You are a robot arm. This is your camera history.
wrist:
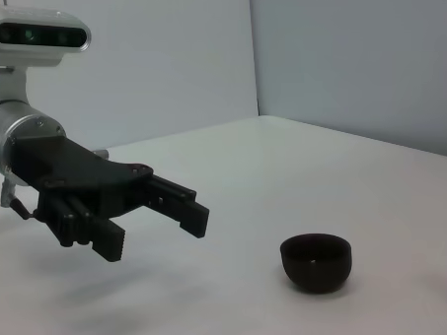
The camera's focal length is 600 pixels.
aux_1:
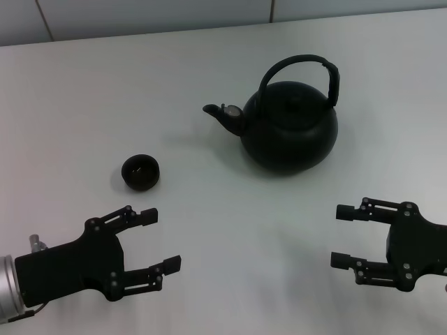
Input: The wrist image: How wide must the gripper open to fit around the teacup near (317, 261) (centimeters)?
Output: 4.9 cm
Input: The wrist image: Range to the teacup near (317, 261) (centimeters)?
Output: 46.0 cm
